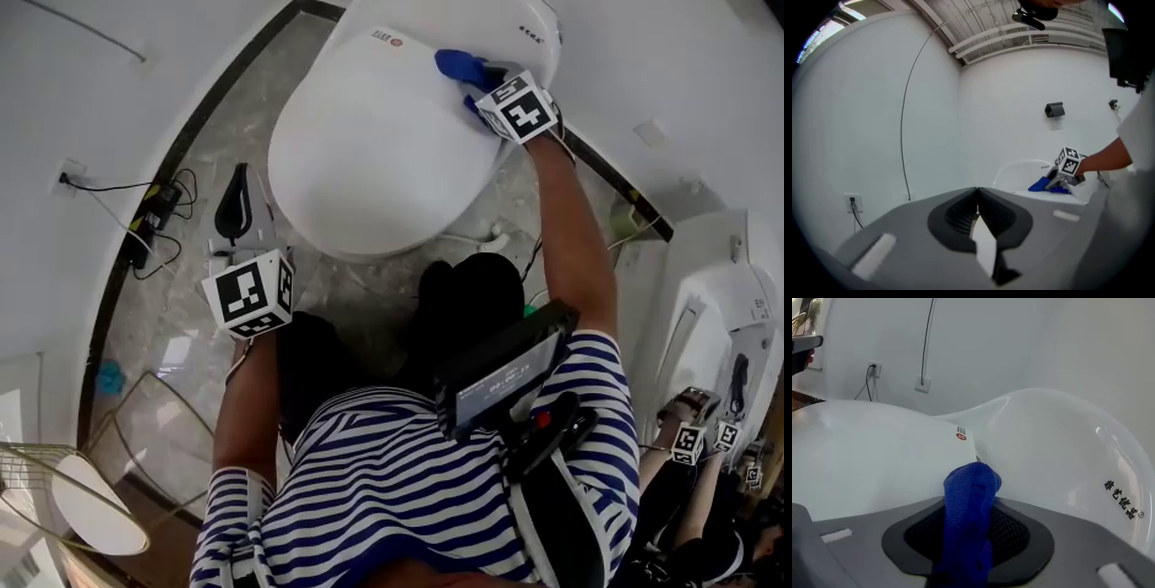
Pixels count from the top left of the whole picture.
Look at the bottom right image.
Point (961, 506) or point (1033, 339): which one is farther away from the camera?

Point (1033, 339)

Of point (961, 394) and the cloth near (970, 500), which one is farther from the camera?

Point (961, 394)

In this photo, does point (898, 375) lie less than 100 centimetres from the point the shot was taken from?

Yes

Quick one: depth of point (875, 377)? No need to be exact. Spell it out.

Fifty-nine centimetres

